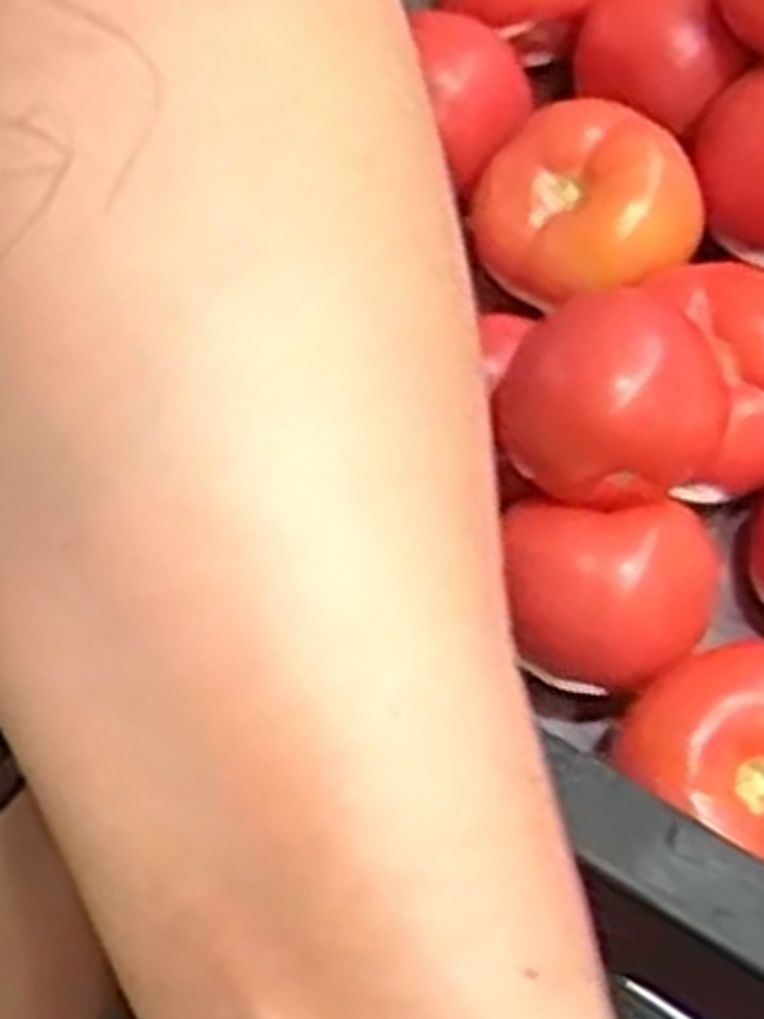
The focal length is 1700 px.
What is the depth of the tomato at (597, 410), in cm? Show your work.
Edge pixels: (492, 402), (730, 404)
True size ~ 7.2 cm
Apparent size = sqrt((730 - 492)**2 + (404 - 402)**2) = 238 px
Distance from the camera = focal length * true size / apparent size = 1700 * 7.2 / 238 = 51.4 cm
